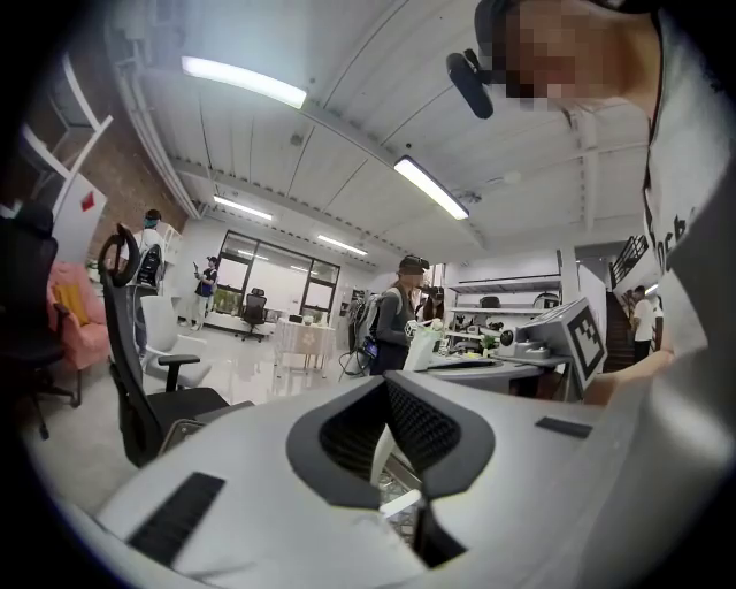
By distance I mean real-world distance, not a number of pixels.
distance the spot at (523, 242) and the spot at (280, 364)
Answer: 4324mm
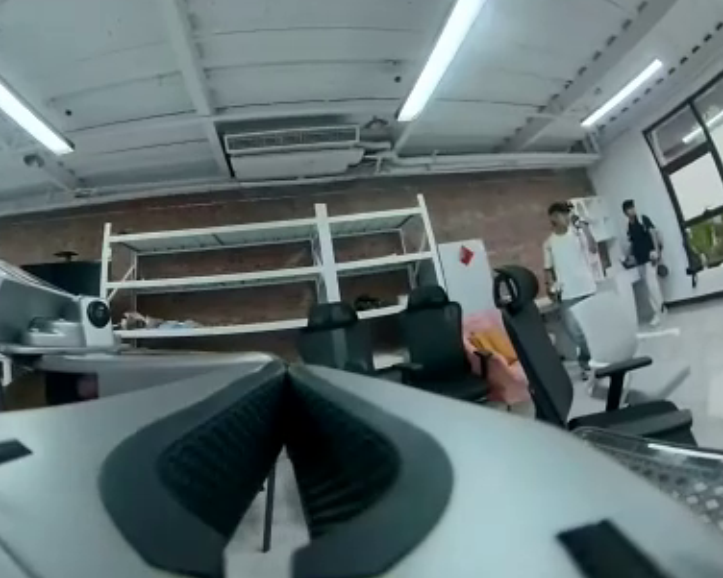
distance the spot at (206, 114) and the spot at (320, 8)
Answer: 1121mm
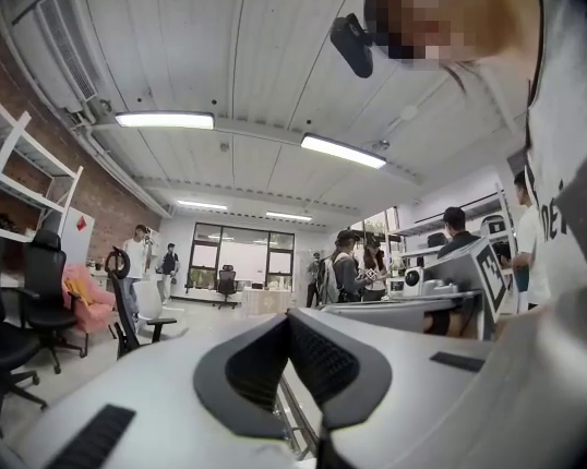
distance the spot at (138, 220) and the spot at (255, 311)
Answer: 3459mm
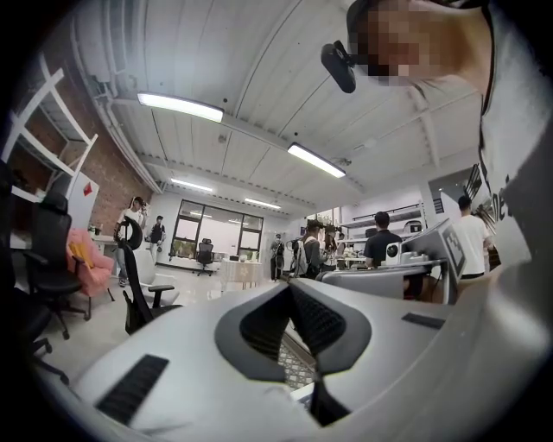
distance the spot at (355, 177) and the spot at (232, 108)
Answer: 2734mm
